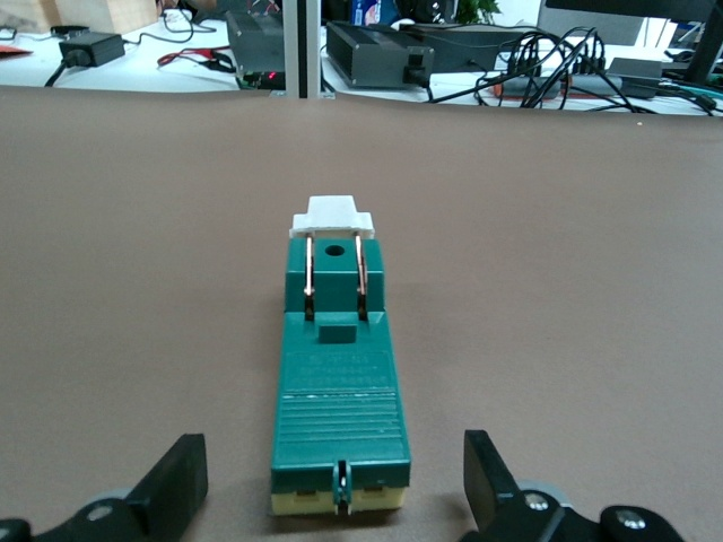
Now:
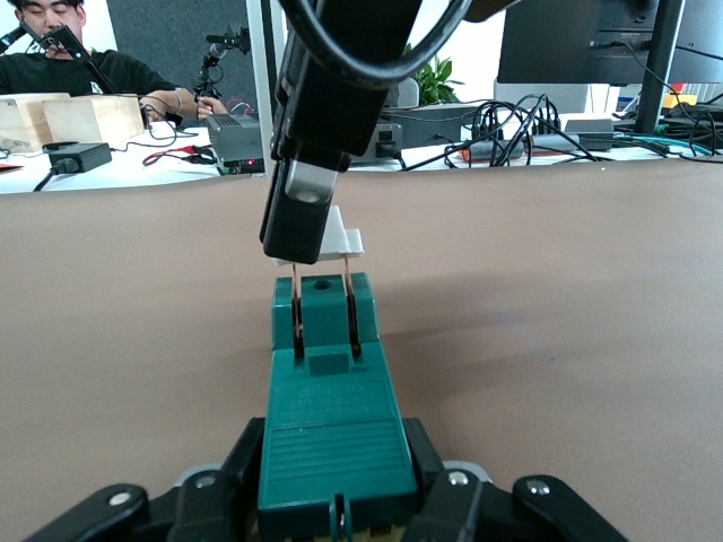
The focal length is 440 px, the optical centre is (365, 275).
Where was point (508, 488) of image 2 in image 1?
on the gripper
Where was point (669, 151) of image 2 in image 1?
[715, 108]
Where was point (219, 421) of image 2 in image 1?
[232, 366]
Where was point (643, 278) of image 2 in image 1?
[653, 259]
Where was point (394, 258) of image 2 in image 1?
[410, 208]
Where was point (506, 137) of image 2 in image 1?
[544, 74]
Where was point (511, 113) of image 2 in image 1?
[554, 47]
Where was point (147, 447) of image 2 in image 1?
[166, 385]
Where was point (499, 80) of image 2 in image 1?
[548, 4]
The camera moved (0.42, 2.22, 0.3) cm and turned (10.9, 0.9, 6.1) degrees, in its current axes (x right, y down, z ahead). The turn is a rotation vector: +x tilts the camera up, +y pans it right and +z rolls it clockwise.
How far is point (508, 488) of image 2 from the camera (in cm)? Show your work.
In image 1: it moves with the camera, so can't triangulate
Depth ≈ 14.4 cm
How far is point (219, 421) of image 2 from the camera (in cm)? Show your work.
In image 1: (232, 366)
Lens distortion: small
Corrected for the turn = (232, 366) rotated by (-10.9, -0.9, -6.1) degrees = (231, 474)
Shift in y = 474 − 421 = 53 px
Pixels from centre = 474 − 275 = 199 px
Depth = (focal length × move down − pixels from centre × move ahead) ÷ shift = (440 × 2.22 − 199 × 0.3) ÷ 53 = (976.8 − 59.7) ÷ 53 = 917.1 ÷ 53 = 17.3 cm
